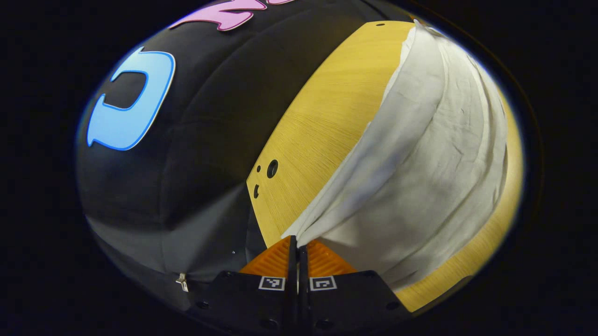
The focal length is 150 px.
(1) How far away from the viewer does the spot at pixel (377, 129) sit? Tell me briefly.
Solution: Roughly 150 millimeters from the viewpoint.
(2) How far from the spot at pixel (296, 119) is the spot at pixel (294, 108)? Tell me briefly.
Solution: Looks like 76 millimeters.
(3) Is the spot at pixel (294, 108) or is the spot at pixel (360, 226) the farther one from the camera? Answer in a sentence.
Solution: The spot at pixel (294, 108) sits farther back.
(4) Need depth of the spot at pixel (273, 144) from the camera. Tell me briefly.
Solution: Estimated at 496 millimeters.
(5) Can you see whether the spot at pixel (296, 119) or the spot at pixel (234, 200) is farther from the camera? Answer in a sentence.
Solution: The spot at pixel (234, 200) sits farther back.
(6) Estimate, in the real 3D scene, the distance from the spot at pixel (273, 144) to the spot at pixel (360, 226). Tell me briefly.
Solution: Looks like 425 millimeters.
